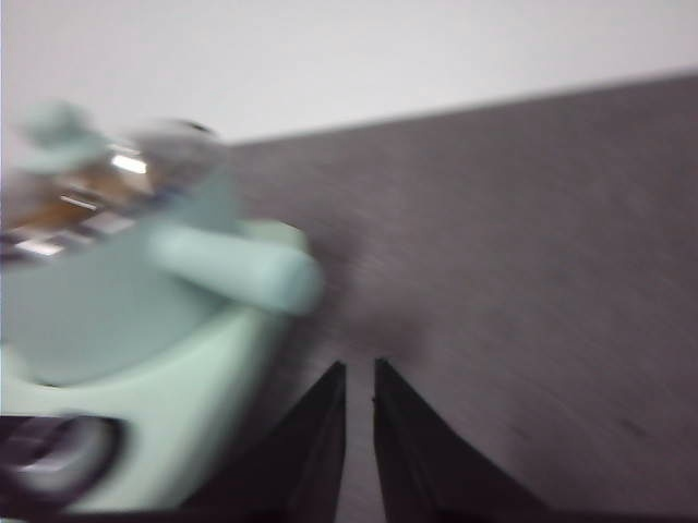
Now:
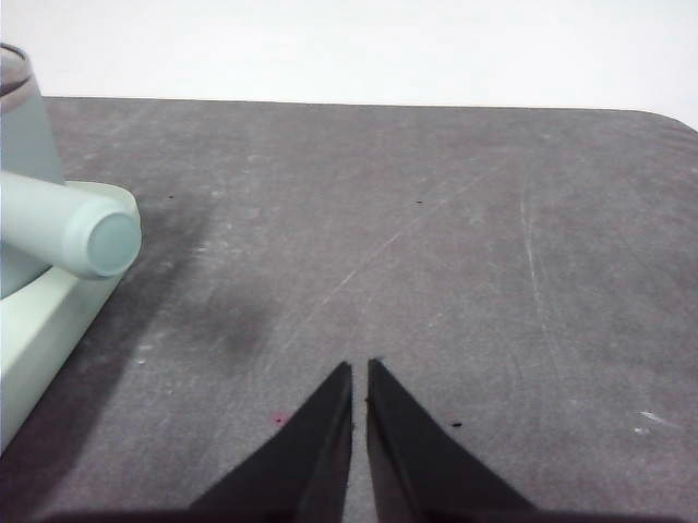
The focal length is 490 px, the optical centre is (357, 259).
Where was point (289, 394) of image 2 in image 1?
[452, 405]
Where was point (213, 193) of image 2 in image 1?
[363, 215]
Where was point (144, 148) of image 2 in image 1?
[300, 182]
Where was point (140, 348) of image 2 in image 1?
[318, 364]
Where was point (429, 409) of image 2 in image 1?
[597, 418]
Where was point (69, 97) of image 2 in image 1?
[235, 144]
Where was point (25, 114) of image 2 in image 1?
[216, 183]
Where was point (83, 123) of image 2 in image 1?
[250, 166]
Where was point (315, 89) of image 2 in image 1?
[448, 96]
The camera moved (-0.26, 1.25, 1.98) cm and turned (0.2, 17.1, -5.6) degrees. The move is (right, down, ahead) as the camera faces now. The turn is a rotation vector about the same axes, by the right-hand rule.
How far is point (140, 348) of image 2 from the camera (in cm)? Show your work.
Same point in image 1: (318, 364)
Lens distortion: small
Corrected for the turn = (318, 364) rotated by (-0.2, -17.1, 5.6) degrees = (151, 362)
Disparity in y = 362 - 348 = 14 px
Pixels from centre = 362 - 259 = 103 px
Depth = (focal length * move down - pixels from centre * move ahead) / disparity = (490 * 1.25 - 103 * 1.98) / 14 = (612.5 - 203.94) / 14 = 408.56 / 14 = 29.2 cm
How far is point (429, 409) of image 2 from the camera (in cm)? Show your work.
Same point in image 1: (597, 418)
Lens distortion: small
Corrected for the turn = (597, 418) rotated by (-0.2, -17.1, 5.6) degrees = (420, 420)
Disparity in y = 420 - 409 = 11 px
Pixels from centre = 420 - 259 = 161 px
Depth = (focal length * move down - pixels from centre * move ahead) / disparity = (490 * 1.25 - 161 * 1.98) / 11 = (612.5 - 318.78) / 11 = 293.72 / 11 = 26.7 cm
